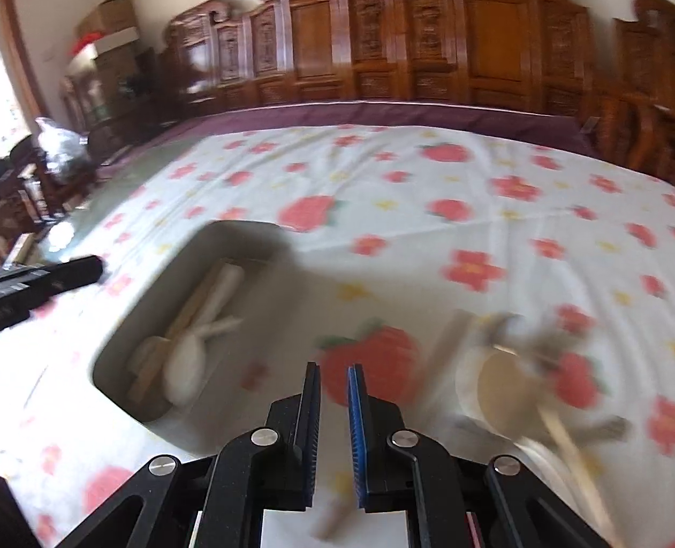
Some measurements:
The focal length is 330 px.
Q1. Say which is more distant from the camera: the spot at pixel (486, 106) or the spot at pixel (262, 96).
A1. the spot at pixel (262, 96)

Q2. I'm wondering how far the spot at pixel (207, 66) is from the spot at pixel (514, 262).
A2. about 169.8 cm

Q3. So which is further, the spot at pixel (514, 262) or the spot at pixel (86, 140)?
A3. the spot at pixel (86, 140)

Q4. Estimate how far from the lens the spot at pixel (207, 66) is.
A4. about 134.0 cm

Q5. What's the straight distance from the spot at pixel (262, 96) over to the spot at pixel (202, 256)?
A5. about 128.1 cm

